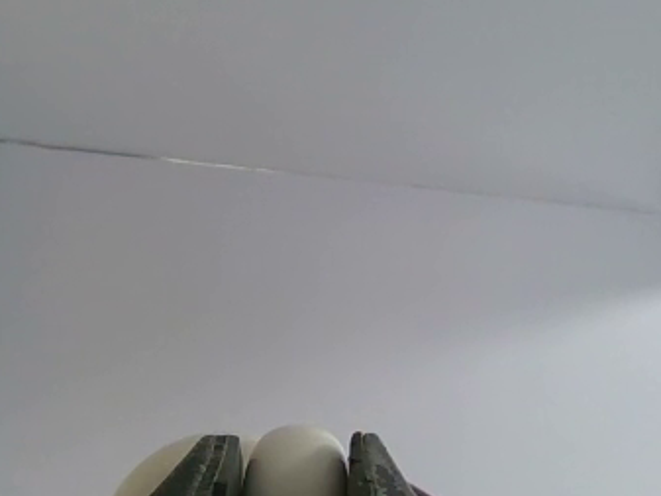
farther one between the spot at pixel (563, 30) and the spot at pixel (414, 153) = The spot at pixel (414, 153)
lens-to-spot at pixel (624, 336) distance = 100.7 centimetres
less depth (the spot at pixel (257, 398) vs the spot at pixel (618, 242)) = The spot at pixel (257, 398)
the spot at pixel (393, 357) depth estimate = 90.6 centimetres
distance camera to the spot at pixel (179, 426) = 80.5 centimetres
